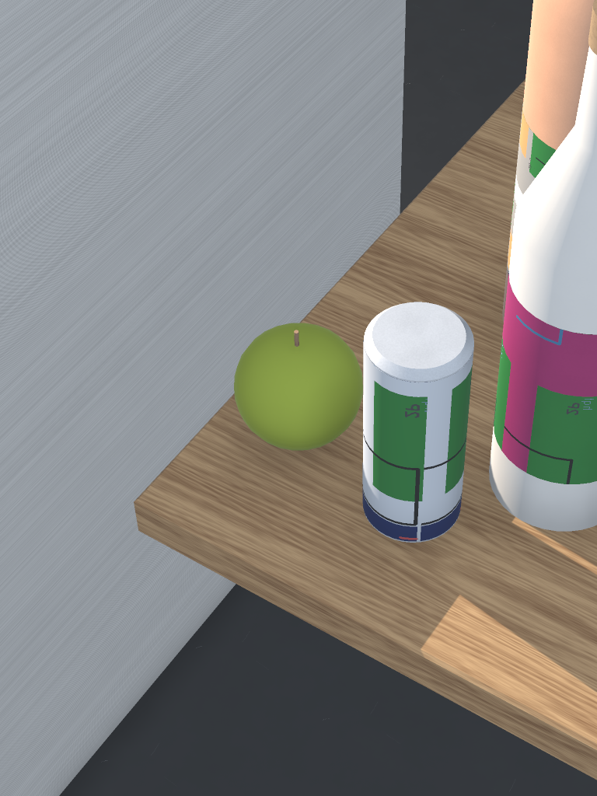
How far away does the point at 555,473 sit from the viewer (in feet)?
2.60

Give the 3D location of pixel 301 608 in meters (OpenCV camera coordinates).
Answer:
(0.001, 0.111, 0.821)

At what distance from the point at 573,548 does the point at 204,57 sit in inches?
24.17

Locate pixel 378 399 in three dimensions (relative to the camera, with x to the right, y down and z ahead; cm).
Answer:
(3.9, 0.1, 75.1)

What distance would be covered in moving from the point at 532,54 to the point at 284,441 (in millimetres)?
242

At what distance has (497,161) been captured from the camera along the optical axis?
103.6 centimetres

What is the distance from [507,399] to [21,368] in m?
0.55

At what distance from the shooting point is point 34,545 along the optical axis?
1353 mm

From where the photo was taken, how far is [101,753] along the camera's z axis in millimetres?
1636

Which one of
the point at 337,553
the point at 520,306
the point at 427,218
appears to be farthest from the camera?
the point at 427,218

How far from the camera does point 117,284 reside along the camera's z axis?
1295 millimetres

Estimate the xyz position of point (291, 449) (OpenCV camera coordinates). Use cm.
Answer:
(-0.4, 2.8, 85.3)

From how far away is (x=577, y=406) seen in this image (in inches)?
29.68

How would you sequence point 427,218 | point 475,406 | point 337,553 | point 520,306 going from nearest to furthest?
point 520,306, point 337,553, point 475,406, point 427,218

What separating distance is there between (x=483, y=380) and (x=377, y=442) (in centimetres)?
15.0

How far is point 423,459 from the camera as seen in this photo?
770 mm

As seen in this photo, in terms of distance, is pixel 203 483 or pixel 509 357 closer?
pixel 509 357

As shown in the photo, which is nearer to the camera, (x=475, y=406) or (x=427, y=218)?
(x=475, y=406)

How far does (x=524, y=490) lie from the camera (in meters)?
0.81

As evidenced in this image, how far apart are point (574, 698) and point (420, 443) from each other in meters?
0.15

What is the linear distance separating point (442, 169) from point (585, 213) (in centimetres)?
36.0

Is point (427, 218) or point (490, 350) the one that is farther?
point (427, 218)

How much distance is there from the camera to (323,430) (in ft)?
2.74
